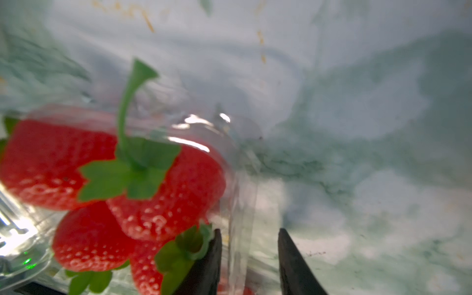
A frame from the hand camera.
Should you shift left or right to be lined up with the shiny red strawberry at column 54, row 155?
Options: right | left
left
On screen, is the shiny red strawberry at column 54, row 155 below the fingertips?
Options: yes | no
no
